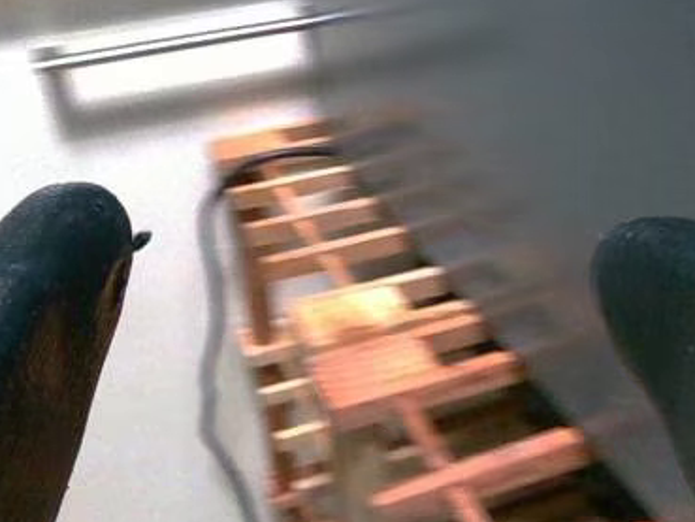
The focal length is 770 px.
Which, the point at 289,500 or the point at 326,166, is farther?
the point at 289,500

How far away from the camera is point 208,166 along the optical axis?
540 mm

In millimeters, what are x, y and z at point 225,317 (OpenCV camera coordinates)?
(-98, 44, 609)

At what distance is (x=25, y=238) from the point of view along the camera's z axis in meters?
0.076

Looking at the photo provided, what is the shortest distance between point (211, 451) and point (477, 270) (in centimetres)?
43.5

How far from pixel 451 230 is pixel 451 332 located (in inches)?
1.97

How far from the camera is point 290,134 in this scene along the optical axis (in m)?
0.539

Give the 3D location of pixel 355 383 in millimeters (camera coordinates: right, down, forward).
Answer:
(3, 53, 342)

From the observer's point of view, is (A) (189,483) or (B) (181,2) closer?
(B) (181,2)

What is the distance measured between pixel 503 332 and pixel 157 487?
475mm

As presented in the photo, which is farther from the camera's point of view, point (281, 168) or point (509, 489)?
point (281, 168)

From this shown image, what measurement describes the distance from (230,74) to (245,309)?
0.194 meters

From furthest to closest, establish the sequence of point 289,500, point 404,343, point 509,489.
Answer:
point 289,500, point 404,343, point 509,489

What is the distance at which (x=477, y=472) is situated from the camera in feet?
1.002

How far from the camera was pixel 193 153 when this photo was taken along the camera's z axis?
53.1 centimetres

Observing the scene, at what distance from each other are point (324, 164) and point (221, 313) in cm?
16.7

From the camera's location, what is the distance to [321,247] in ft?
1.401

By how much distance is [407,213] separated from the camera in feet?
1.282

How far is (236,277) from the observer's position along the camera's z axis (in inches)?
23.23

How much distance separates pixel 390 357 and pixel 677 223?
0.266 meters

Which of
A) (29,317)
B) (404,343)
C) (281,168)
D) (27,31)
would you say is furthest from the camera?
(281,168)

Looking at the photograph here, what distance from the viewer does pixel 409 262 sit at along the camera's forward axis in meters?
0.427

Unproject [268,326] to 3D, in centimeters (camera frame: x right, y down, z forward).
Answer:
(-6.4, 5.1, 61.3)
